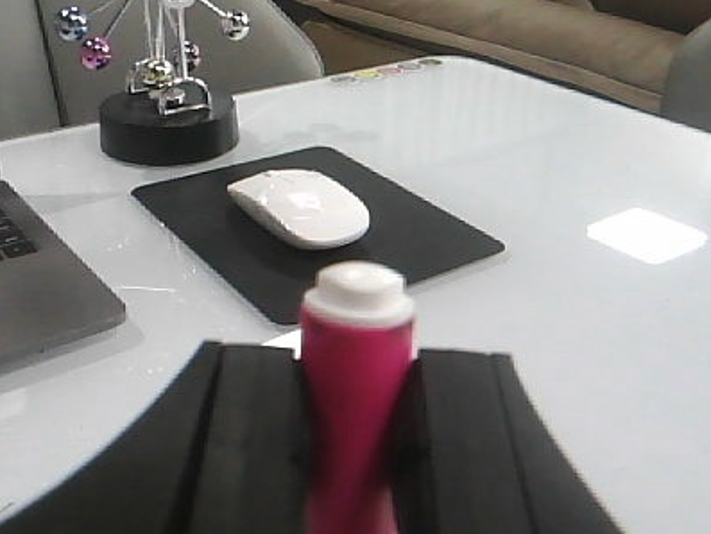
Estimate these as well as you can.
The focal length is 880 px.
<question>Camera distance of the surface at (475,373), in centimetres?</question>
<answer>about 11.0 centimetres</answer>
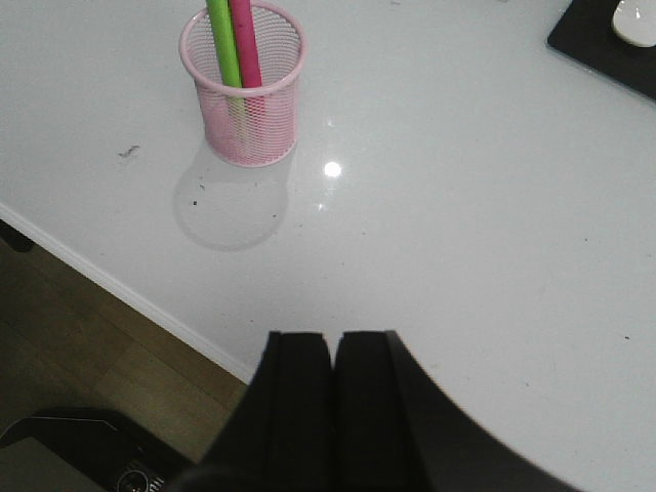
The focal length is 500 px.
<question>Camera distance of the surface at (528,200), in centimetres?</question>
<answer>about 44.1 centimetres</answer>
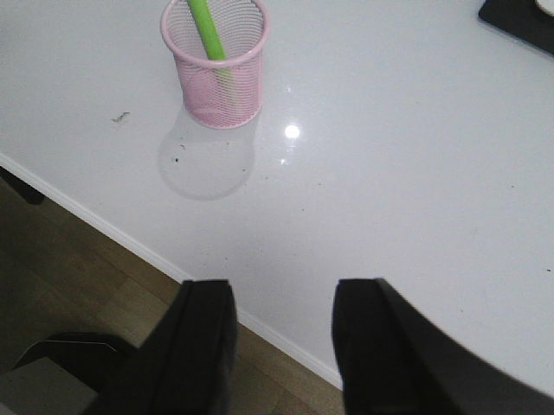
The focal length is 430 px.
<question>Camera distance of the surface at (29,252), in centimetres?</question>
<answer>about 120.0 centimetres</answer>
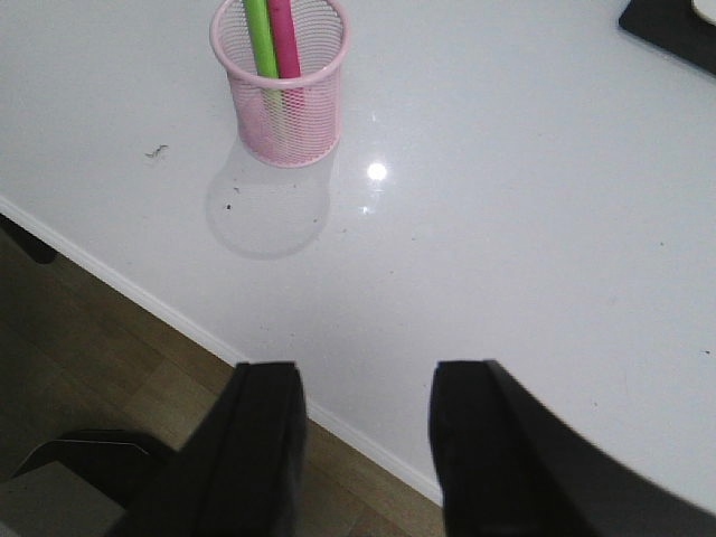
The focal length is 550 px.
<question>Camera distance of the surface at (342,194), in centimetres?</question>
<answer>about 42.4 centimetres</answer>
